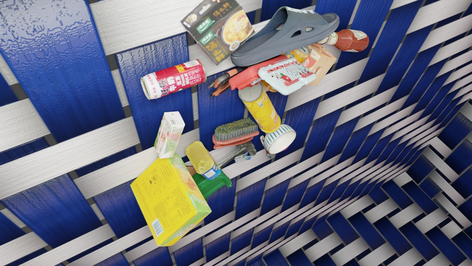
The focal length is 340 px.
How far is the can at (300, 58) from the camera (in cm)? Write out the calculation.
Opposite edges: (307, 46), (267, 89)
True size across the view ≈ 15.6 cm
Apparent size = sqrt((307 - 267)^2 + (89 - 46)^2) = 59 px
Depth = focal length * true size / apparent size = 340 * 15.6 / 59 = 89.9 cm
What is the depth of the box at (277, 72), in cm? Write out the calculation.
Opposite edges: (231, 89), (302, 64)
True size across the view ≈ 16.9 cm
Apparent size = sqrt((302 - 231)^2 + (89 - 64)^2) = 75 px
Depth = focal length * true size / apparent size = 340 * 16.9 / 75 = 76.6 cm
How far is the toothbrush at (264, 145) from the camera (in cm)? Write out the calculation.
Opposite edges: (261, 135), (269, 158)
True size across the view ≈ 9.0 cm
Apparent size = sqrt((269 - 261)^2 + (158 - 135)^2) = 24 px
Depth = focal length * true size / apparent size = 340 * 9.0 / 24 = 127.5 cm
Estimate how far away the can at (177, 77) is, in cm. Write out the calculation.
Opposite edges: (142, 89), (204, 68)
True size across the view ≈ 14.0 cm
Apparent size = sqrt((204 - 142)^2 + (89 - 68)^2) = 65 px
Depth = focal length * true size / apparent size = 340 * 14.0 / 65 = 73.2 cm
